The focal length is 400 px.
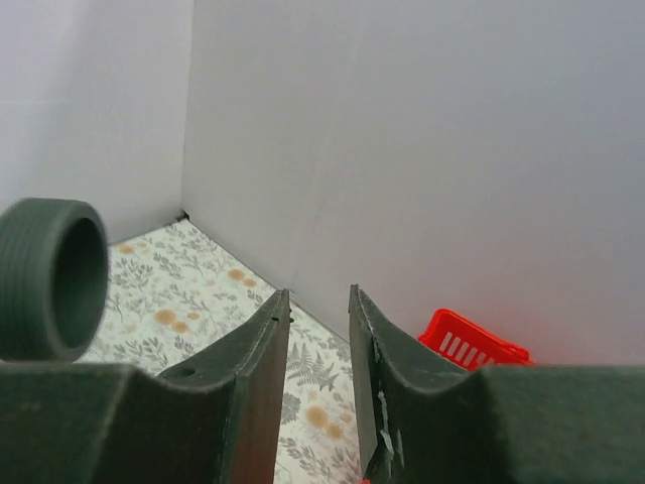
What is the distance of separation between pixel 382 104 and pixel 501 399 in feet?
2.261

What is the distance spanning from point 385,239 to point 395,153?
0.163m

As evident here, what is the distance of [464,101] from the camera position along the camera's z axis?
59.6 cm

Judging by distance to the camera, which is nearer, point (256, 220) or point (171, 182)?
point (256, 220)

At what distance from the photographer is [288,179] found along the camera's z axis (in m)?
0.841

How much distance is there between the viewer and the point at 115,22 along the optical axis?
2.318 ft

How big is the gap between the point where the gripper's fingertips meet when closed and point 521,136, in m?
0.538

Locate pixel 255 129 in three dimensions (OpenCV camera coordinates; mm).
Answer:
(-144, -249, 843)

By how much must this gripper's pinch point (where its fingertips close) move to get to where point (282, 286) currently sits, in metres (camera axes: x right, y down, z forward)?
(-0.096, 0.079, 0.812)

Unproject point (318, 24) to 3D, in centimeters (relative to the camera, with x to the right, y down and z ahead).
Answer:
(-0.7, -38.3, 68.0)

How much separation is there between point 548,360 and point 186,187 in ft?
2.965

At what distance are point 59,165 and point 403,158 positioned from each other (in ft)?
2.168

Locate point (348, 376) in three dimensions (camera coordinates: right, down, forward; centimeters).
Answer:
(5.2, 26.5, 80.7)

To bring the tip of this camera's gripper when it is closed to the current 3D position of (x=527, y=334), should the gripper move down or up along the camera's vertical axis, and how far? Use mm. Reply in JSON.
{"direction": "down", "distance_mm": 127}

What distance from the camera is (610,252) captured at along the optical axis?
0.549m

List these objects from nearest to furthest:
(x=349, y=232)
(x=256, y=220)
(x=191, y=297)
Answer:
(x=349, y=232) < (x=191, y=297) < (x=256, y=220)

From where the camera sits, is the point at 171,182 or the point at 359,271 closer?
the point at 359,271

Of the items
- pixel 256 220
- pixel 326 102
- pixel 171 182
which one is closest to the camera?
pixel 326 102

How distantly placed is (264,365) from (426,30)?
0.640m

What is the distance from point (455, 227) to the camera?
66.8 cm

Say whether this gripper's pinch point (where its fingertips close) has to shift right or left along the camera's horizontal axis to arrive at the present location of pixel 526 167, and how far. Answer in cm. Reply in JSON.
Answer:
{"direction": "right", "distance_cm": 30.0}

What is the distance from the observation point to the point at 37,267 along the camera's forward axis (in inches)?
4.52

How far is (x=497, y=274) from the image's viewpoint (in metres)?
0.653

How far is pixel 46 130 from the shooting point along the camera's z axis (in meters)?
0.716

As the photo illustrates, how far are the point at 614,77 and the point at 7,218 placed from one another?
0.620 metres

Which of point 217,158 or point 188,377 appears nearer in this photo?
point 188,377

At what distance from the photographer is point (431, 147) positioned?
64.7cm
